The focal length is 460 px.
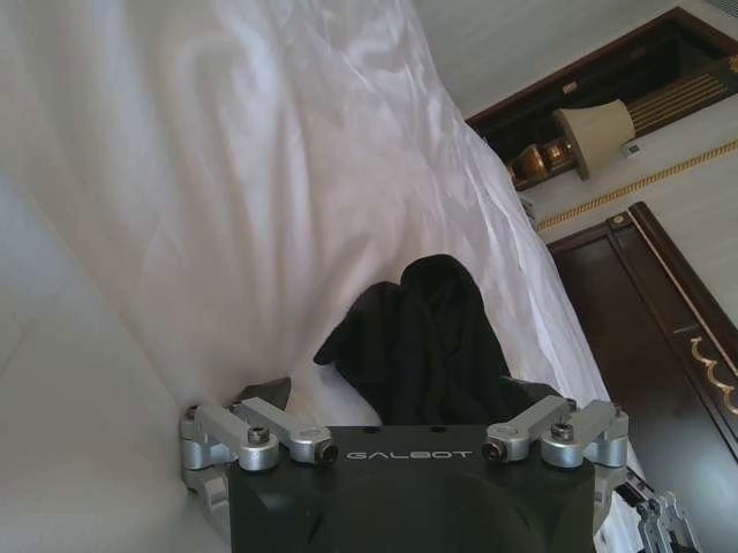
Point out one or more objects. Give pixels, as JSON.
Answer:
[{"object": "black cloth", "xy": [422, 334]}]

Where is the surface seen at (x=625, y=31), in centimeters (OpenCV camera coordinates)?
(186.4, -183.9, 329.2)

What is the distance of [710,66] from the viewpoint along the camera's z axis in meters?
2.644

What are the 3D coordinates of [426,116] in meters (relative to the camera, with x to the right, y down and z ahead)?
(0.087, -0.259, 0.707)

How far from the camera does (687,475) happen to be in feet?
5.189

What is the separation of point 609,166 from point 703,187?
1.704 ft

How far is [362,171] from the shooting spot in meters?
0.331

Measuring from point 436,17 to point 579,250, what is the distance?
2035 mm

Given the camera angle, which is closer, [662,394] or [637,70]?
[662,394]

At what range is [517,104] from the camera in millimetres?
3558

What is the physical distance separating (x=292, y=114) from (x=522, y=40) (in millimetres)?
3719

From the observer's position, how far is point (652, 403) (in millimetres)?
1765

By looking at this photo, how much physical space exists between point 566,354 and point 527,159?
1965mm

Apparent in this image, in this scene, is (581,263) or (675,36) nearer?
(581,263)

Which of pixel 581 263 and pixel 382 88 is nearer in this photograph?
pixel 382 88

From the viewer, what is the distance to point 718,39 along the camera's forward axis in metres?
2.763

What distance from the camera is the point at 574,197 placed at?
8.629 ft

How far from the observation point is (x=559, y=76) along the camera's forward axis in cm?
342.4
